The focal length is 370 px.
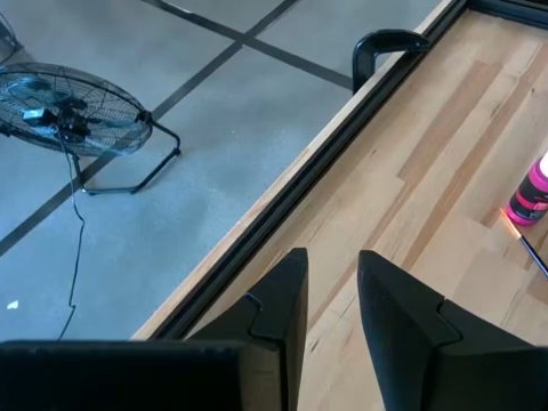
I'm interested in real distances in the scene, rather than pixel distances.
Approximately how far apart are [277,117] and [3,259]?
4.234ft

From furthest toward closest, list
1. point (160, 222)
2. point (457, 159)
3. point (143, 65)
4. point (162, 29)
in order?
point (162, 29) > point (143, 65) > point (160, 222) > point (457, 159)

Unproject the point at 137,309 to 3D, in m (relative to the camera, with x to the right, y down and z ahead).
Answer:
(-0.482, 0.372, 1.345)

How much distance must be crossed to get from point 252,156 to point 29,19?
2115mm

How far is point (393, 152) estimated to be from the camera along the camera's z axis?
16.96 inches

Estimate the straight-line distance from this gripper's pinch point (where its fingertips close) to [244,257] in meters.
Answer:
0.28

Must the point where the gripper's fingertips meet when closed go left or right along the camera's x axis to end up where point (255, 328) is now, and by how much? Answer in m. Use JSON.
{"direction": "left", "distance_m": 0.021}

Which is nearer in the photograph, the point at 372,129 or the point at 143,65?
the point at 372,129

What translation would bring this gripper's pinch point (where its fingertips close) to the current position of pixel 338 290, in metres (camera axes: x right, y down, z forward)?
(0.045, 0.064, 0.251)

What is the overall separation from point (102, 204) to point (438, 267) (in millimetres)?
1562

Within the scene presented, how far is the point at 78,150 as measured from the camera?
1.51 metres

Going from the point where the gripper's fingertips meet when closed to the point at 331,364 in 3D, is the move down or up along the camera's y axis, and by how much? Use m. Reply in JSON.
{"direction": "down", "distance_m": 0.123}

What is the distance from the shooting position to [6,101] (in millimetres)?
1262

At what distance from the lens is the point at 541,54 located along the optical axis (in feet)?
1.53

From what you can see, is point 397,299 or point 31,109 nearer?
point 397,299

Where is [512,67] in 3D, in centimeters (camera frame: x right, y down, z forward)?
(31.3, -18.2, 46.2)

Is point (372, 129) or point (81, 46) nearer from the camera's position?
point (372, 129)

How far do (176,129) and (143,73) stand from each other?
52.5cm

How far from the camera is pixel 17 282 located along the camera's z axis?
150.9 centimetres

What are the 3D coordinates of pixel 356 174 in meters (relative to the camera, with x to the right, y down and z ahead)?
(0.097, -0.036, 0.425)

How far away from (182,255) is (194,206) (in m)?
0.21

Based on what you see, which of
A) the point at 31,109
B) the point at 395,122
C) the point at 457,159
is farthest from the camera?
the point at 31,109

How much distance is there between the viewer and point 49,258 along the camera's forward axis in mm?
1538

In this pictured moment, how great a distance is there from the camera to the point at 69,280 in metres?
1.47

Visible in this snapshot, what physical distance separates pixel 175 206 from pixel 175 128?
44.5 cm

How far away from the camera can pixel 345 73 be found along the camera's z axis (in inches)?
69.39

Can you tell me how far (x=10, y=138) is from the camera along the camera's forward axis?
2.00 meters
